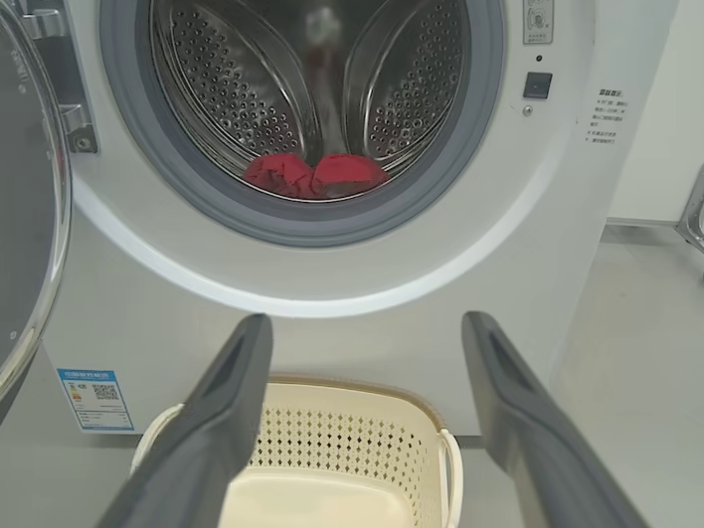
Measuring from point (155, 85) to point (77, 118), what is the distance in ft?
0.235

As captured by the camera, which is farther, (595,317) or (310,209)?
(595,317)

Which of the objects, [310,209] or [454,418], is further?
[454,418]

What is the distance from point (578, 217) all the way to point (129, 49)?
1.318ft

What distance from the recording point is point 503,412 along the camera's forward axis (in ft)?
0.246

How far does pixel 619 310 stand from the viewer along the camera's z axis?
0.918 metres

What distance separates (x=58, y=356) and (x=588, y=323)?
82.2cm

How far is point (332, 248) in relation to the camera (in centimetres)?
47.0

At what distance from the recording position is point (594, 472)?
0.207ft

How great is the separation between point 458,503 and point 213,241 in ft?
1.047

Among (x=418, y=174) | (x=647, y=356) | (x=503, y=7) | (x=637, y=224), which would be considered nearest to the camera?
(x=503, y=7)

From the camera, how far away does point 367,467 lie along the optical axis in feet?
1.782

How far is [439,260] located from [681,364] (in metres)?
0.591

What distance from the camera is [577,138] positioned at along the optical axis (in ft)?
1.317

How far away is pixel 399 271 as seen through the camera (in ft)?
1.579

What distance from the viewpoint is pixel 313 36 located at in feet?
2.215

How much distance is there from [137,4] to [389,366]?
1.311ft

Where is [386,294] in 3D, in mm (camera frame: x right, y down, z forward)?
(34, 33, 487)

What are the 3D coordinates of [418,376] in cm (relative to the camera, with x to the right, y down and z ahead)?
(7.3, 12.7, 53.4)

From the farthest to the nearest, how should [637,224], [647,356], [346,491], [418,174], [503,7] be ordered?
[637,224], [647,356], [346,491], [418,174], [503,7]

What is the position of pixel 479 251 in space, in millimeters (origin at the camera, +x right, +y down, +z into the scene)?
(121, -10, 459)

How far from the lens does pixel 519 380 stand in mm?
80
